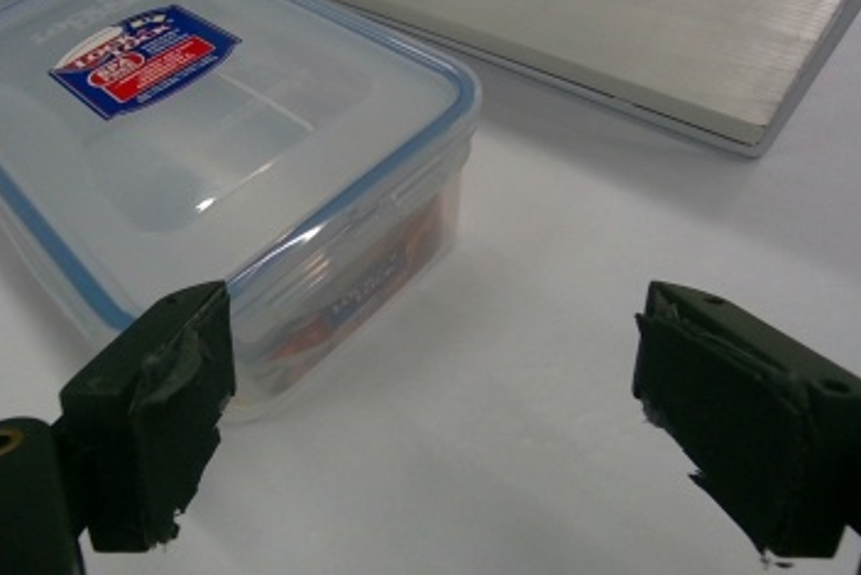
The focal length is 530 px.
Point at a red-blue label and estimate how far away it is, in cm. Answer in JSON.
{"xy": [143, 57], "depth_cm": 17.5}
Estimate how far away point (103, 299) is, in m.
0.12
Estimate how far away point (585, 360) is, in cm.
17.7
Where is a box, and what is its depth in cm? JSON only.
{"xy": [199, 133], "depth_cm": 15.2}
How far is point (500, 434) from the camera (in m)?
0.17
